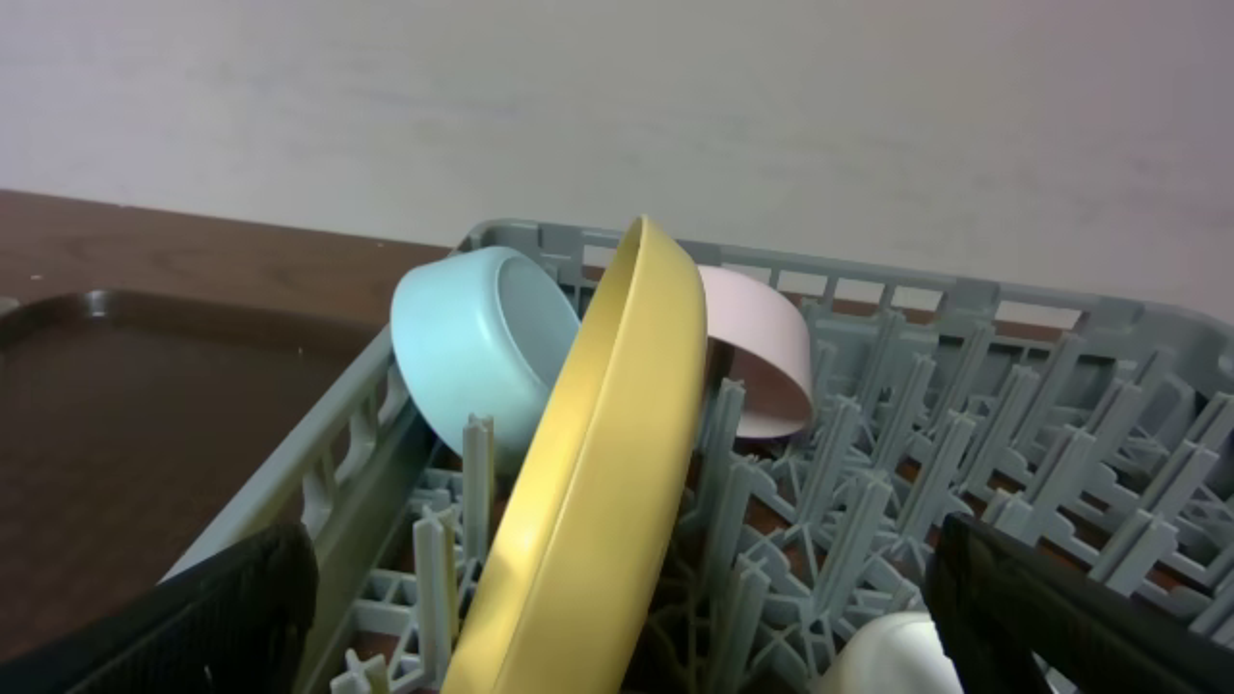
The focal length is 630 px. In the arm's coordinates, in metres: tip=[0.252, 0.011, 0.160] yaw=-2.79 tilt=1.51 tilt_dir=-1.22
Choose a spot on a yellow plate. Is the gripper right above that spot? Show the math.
Yellow plate: pixel (571, 569)
Where the gripper would land: (602, 652)
Error right in the picture ≈ -0.006 m
Error up in the picture ≈ 0.009 m
Picture right, in the arm's axes = (cos(yaw), sin(yaw)) = (cos(-2.79), sin(-2.79)) = (-0.939, -0.344)
Picture up, in the arm's axes = (-sin(yaw), cos(yaw)) = (0.344, -0.939)
Move = error right × picture right + error up × picture up = -0.006 × (-0.939, -0.344) + 0.009 × (0.344, -0.939) = (0.009, -0.006) m
New position = tip + move = (0.252, 0.011) + (0.009, -0.006) = (0.261, 0.005) m
Length of the move = √(0.009² + (-0.006)²) = 0.011 m
Lined up (within 0.02 m)? 0.011 < 0.02, so yes
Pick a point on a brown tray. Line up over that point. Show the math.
Brown tray: pixel (160, 386)
Where the gripper would land: (602, 652)
Error right in the picture ≈ -0.278 m
Error up in the picture ≈ 0.263 m
Picture right, in the arm's axes = (cos(yaw), sin(yaw)) = (cos(-2.79), sin(-2.79)) = (-0.939, -0.344)
Picture up, in the arm's axes = (-sin(yaw), cos(yaw)) = (0.344, -0.939)
Move = error right × picture right + error up × picture up = -0.278 × (-0.939, -0.344) + 0.263 × (0.344, -0.939) = (0.352, -0.151) m
New position = tip + move = (0.252, 0.011) + (0.352, -0.151) = (0.604, -0.140) m
Length of the move = √(0.352² + (-0.151)²) = 0.383 m
Lined up before moving (within 0.02 m)? 0.383 ≥ 0.02, so no
